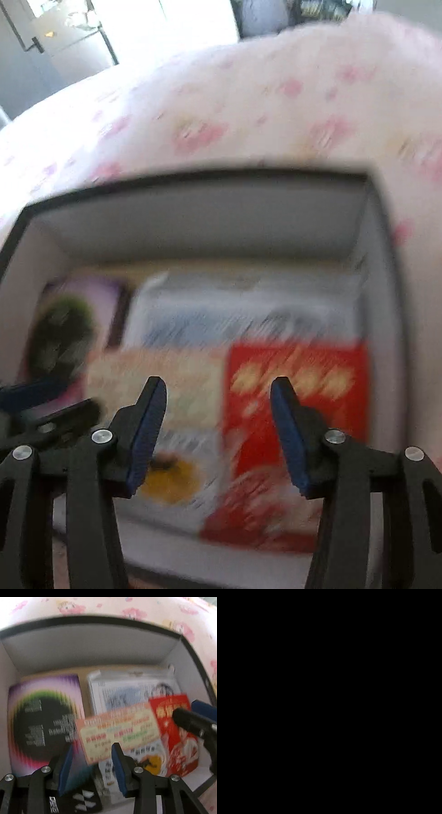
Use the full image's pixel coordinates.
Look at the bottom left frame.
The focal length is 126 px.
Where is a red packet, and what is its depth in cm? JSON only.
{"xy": [179, 744], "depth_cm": 16.0}
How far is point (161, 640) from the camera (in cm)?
17.0
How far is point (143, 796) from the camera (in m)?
0.053
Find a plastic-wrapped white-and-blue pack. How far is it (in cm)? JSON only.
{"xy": [128, 686], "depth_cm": 18.2}
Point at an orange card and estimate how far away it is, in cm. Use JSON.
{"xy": [118, 727], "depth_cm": 16.0}
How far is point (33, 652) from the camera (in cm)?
16.1
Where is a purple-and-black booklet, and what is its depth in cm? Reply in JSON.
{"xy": [42, 724], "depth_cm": 14.9}
